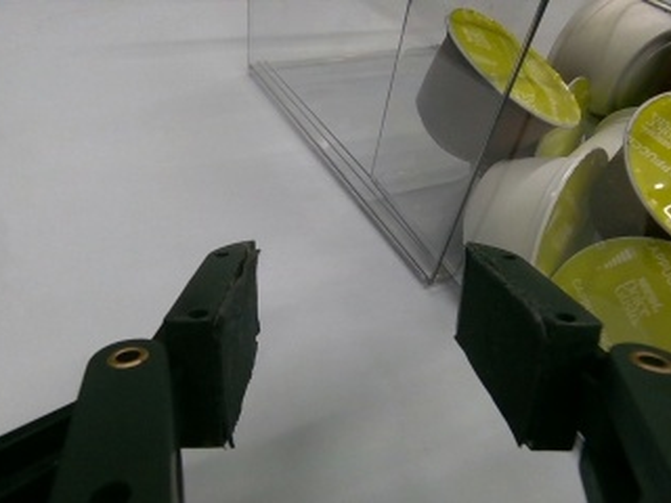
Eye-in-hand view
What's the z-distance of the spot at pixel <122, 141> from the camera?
About 0.212 m
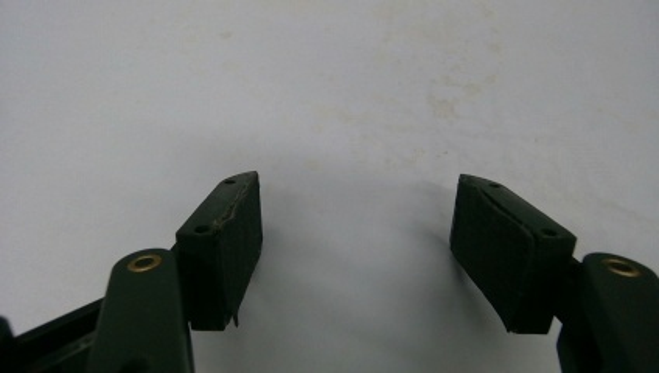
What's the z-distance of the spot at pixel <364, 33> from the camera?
About 0.164 m
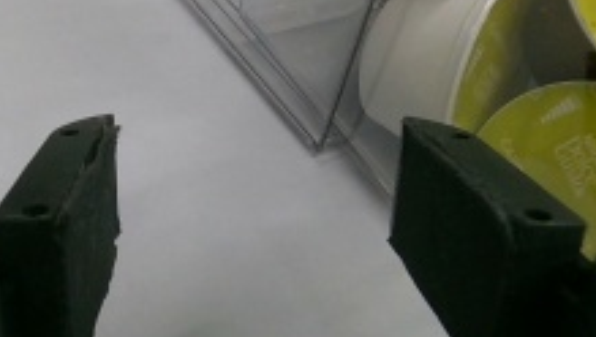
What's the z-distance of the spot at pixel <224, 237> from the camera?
About 0.148 m
